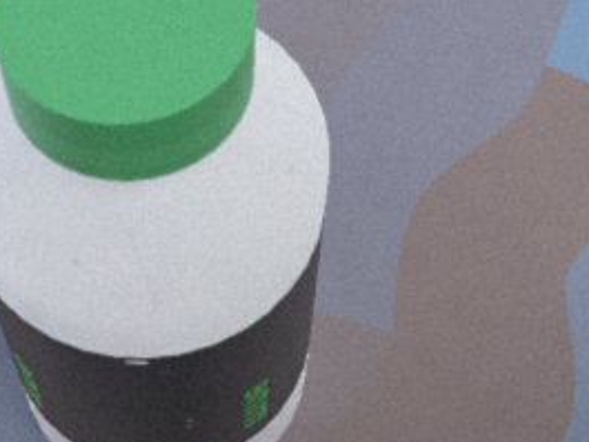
- Please give distance of the bottle seen at [145, 198] from the surface at [116, 376].
- 3.6 centimeters
- Please give distance of the surface at [570, 149] from the surface at [547, 16].
- 3.0 centimeters
- Please give distance of the surface at [1, 227] from the surface at [310, 49].
- 11.9 centimeters
- If you measured from the camera, would the surface at [310, 49] or the bottle seen at [145, 198] be closer?
- the bottle seen at [145, 198]
- What's the range from the camera to the surface at [116, 376]?
- 19.8 centimeters
- The surface at [547, 16] is how far from the camera?
- 29.4 centimeters
- How far does the surface at [570, 149] lie from the point of view of this shot?
- 28.0 centimeters
- What's the z-distance of the surface at [1, 227] from the camera?
- 18.1 centimeters
